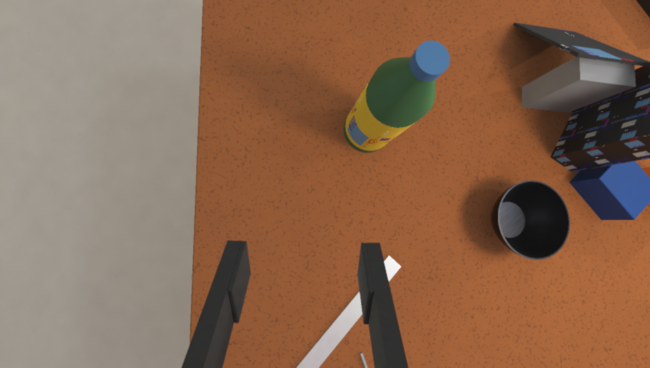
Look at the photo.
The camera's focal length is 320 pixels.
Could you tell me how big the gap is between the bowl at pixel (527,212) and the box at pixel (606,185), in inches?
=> 3
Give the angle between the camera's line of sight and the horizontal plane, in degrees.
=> 80
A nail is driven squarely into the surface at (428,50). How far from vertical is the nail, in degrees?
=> 0
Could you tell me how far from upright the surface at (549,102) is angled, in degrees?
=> 0
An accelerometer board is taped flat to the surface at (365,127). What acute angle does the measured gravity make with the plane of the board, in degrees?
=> 0
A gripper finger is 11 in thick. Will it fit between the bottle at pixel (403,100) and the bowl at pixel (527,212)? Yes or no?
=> No.
